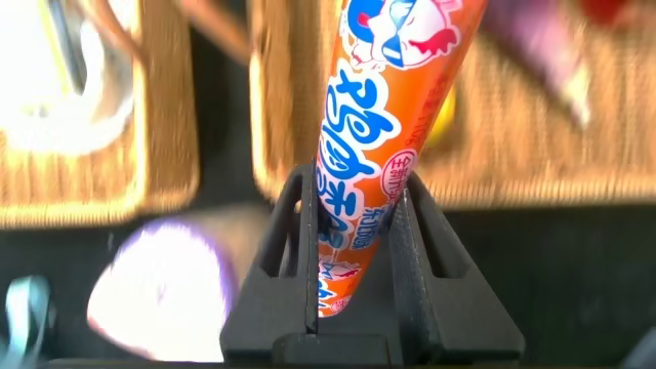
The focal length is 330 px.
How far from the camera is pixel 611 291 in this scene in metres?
0.23

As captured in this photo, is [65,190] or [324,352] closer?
[324,352]

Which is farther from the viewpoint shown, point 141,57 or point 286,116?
point 286,116

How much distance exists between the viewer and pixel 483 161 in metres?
0.24

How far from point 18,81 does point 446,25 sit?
0.983 feet

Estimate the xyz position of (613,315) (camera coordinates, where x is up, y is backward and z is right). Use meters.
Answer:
(-0.089, -0.231, 0.202)

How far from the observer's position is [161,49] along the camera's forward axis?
225 mm

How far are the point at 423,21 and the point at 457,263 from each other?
2.24 inches

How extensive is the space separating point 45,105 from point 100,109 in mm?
35

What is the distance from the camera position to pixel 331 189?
9.9 centimetres

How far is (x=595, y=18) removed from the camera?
0.705 ft

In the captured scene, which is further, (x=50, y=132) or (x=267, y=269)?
(x=50, y=132)

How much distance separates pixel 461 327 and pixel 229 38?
17.5cm

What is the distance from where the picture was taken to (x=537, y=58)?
0.20m

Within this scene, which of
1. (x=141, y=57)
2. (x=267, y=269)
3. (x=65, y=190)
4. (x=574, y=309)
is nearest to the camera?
(x=267, y=269)

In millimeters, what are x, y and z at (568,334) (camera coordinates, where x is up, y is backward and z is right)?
(-105, -235, 173)

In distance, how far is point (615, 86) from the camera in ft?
0.73

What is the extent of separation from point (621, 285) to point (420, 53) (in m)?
0.27

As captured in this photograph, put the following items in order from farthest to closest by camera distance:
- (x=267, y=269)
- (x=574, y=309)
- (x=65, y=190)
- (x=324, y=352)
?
1. (x=65, y=190)
2. (x=574, y=309)
3. (x=267, y=269)
4. (x=324, y=352)

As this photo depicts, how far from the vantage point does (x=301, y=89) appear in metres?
0.26

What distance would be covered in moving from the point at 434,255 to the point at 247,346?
5.3 centimetres

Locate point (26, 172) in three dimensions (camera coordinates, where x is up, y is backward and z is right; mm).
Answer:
(14, -294, -267)

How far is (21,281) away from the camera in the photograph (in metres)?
0.30
